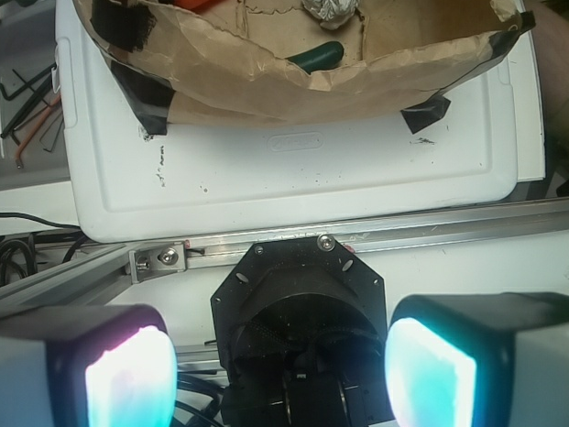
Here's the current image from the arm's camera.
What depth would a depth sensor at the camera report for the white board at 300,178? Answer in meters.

0.286 meters

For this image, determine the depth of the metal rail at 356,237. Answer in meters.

0.290 meters

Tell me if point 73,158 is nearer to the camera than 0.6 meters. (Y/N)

Y

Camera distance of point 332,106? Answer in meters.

0.176 meters

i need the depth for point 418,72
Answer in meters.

0.153 meters

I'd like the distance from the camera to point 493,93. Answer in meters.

0.288 meters

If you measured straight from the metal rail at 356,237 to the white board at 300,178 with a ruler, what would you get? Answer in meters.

0.077 meters

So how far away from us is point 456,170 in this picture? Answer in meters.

0.290 meters

